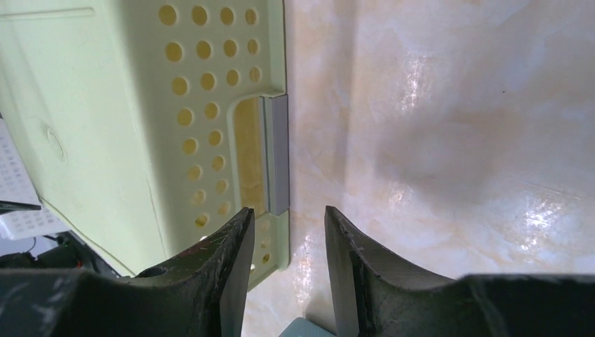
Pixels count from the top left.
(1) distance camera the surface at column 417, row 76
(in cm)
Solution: approximately 13.6 centimeters
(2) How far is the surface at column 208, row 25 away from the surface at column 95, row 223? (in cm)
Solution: approximately 17.7 centimeters
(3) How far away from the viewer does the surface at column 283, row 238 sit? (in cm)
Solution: approximately 22.6 centimeters
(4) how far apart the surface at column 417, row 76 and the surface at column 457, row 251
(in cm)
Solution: approximately 9.0 centimeters
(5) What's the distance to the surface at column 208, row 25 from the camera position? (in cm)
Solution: approximately 14.1 centimeters
